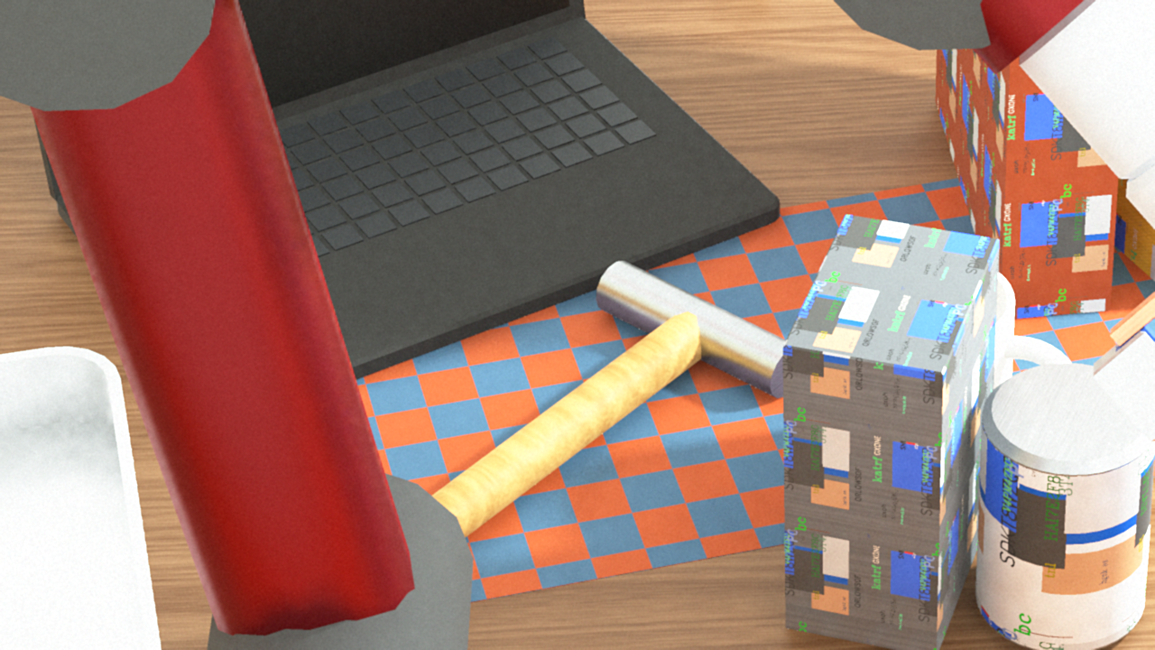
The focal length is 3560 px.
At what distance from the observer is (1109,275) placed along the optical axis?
172.9cm

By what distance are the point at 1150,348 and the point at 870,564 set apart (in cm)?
32.5

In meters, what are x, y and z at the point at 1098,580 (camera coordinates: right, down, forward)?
(0.223, 0.109, 1.523)

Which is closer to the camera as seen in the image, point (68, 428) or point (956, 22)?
point (956, 22)

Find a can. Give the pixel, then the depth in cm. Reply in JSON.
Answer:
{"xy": [1061, 512], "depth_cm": 149.8}

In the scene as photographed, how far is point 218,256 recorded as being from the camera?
3.800ft

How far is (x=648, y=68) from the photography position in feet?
6.331

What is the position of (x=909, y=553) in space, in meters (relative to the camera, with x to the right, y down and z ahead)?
(0.142, 0.098, 1.521)

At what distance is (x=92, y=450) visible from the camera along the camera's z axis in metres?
1.687

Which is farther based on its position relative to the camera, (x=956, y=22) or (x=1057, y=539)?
(x=1057, y=539)

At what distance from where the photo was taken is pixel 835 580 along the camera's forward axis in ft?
5.067

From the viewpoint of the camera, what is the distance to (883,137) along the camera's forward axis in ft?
6.130

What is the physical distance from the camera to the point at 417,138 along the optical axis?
6.111ft

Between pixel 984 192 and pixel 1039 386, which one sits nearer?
pixel 1039 386

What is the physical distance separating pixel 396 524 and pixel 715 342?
0.454 meters

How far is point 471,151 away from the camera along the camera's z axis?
1851 mm

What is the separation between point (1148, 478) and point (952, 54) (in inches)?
14.67

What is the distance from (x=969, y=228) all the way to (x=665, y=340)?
0.195m
